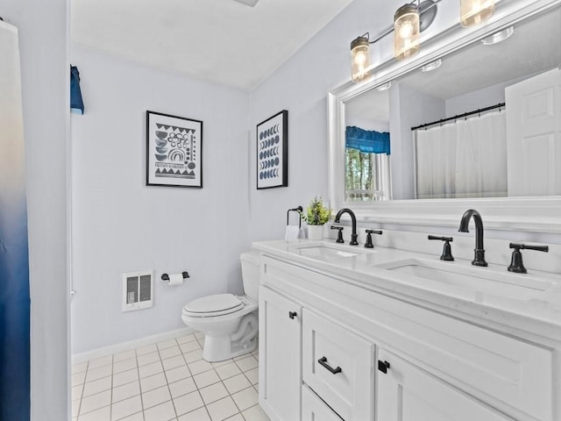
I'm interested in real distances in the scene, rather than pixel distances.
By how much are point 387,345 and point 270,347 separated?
76 cm

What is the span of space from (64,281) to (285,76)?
2.00 metres

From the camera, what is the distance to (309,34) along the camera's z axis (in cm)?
188

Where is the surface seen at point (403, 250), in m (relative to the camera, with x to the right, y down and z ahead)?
(0.58, 0.19, 1.30)

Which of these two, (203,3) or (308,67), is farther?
(308,67)

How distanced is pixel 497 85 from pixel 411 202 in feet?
1.78

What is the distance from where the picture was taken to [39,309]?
77 centimetres

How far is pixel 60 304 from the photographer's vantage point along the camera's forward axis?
0.80 m

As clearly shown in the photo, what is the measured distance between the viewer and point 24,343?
2.33 feet

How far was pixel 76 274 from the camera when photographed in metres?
2.00

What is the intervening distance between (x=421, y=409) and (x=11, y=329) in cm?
106

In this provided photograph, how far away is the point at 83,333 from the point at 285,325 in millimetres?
1700

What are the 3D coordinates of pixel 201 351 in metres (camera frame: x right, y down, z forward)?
(-0.62, 1.11, 2.16)

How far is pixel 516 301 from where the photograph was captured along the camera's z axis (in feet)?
1.92

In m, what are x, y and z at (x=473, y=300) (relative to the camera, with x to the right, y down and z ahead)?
(0.42, 0.20, 0.60)

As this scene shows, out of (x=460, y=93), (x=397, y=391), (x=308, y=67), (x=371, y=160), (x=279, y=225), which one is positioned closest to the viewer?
(x=397, y=391)

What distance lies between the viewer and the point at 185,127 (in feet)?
7.90

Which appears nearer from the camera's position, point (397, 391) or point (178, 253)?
point (397, 391)

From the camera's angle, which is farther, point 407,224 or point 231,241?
point 231,241

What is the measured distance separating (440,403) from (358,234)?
35.9 inches

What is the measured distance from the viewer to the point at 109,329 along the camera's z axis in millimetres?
2123

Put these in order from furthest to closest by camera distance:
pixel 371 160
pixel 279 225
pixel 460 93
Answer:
1. pixel 279 225
2. pixel 371 160
3. pixel 460 93

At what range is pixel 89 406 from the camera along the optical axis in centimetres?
158
